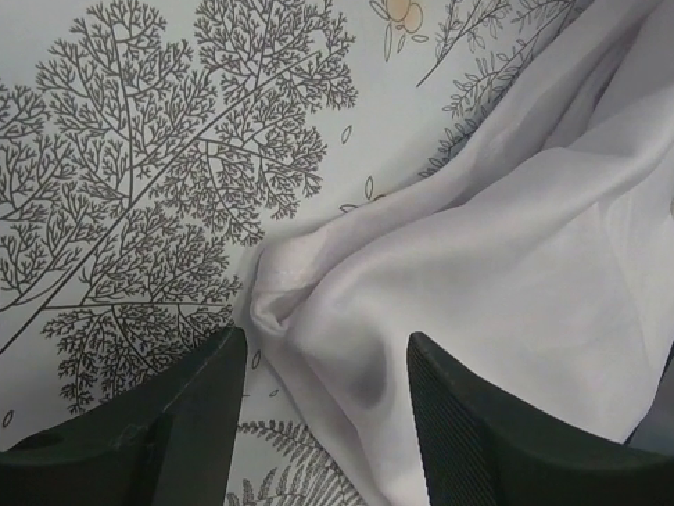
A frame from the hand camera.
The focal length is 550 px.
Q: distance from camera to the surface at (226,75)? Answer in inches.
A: I'd say 5.2 inches.
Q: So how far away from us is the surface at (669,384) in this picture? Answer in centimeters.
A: About 44.8 centimeters.
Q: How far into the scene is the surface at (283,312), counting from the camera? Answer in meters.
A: I'd estimate 0.149 meters.
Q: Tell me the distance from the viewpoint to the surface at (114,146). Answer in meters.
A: Looks like 0.118 meters.
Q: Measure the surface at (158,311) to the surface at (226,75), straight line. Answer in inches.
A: 2.4 inches or so.
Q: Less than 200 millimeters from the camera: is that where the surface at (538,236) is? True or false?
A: true
